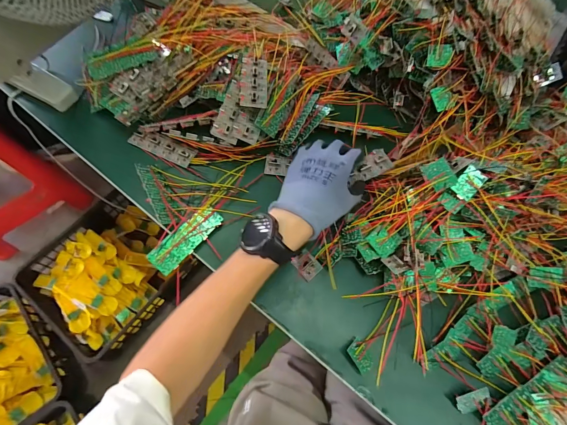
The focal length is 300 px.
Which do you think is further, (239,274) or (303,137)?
(303,137)

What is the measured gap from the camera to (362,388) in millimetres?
347

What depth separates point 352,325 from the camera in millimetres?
379

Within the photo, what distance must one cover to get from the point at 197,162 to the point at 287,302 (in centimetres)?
24.2

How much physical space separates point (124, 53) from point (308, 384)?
1.954ft

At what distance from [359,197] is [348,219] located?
0.110 feet

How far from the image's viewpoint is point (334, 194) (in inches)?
14.31

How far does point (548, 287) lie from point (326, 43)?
0.484 meters

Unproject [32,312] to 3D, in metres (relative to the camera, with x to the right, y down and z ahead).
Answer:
(-0.786, 0.312, 0.945)

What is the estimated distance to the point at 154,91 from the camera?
17.10 inches

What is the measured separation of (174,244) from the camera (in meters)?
0.388

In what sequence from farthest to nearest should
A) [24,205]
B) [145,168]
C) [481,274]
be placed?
1. [24,205]
2. [145,168]
3. [481,274]

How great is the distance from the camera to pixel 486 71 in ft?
1.422

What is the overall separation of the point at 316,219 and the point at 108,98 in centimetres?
35.3

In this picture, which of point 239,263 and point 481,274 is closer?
point 239,263

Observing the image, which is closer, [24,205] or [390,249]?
[390,249]

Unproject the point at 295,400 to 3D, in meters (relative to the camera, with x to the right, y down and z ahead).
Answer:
(0.019, 0.311, 0.499)

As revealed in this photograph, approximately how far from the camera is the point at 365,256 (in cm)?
38.5

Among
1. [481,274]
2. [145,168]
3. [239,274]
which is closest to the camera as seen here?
[239,274]

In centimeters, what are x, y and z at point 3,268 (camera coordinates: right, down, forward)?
(-99.7, 19.8, 107.9)

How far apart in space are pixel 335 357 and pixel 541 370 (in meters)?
0.241

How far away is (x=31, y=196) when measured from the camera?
1076 millimetres

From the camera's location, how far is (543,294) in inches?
14.96
